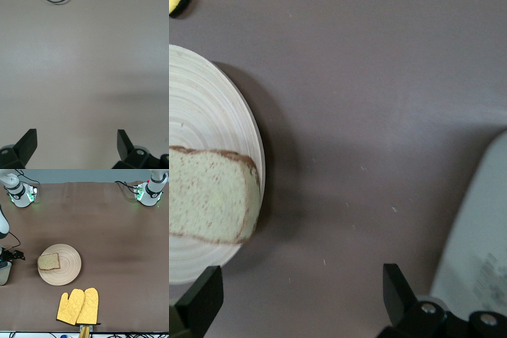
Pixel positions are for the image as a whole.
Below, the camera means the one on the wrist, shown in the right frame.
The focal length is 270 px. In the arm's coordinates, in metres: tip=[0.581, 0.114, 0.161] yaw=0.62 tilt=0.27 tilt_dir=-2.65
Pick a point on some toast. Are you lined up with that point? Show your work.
Toast: pixel (209, 194)
Spot straight below the gripper: (348, 207)
Offset right in the image ≈ -0.158 m
Offset up in the image ≈ 0.019 m
Image right, in the arm's axes = (cos(yaw), sin(yaw)) = (cos(0.62), sin(0.62)) = (0.814, 0.581)
Image up, in the arm's axes = (-sin(yaw), cos(yaw)) = (-0.581, 0.814)
Move = offset right × image right + offset up × image up = -0.158 × (0.814, 0.581) + 0.019 × (-0.581, 0.814) = (-0.140, -0.076) m
Target = tip + move = (0.581, 0.114) + (-0.140, -0.076) = (0.441, 0.038) m
Distance to move = √((-0.140)² + (-0.076)²) = 0.159 m
Lined up (within 0.02 m)? 0.159 ≥ 0.02, so no
